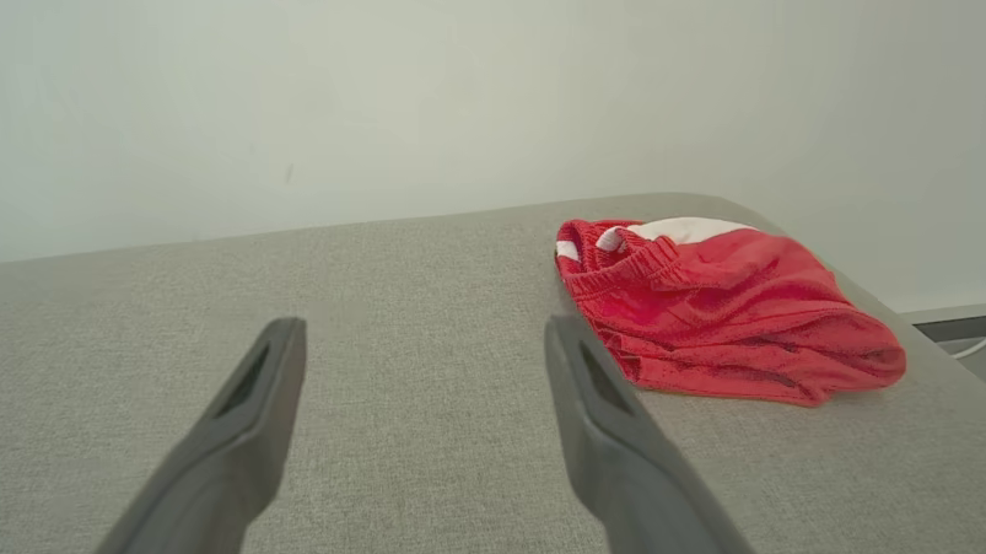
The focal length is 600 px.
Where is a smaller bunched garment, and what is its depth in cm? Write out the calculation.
Pixel: (722, 308)
Edges: (570, 295), (884, 325)
Span in the image = sqrt((884 - 570)^2 + (325 - 295)^2) = 315 px
Actual span: about 15.1 cm
Distance from the camera = focal length * actual span / span in the image = 600 * 15.1 / 315 = 28.8 cm
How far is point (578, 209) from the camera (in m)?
0.513
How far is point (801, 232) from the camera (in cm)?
72.6
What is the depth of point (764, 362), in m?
0.298
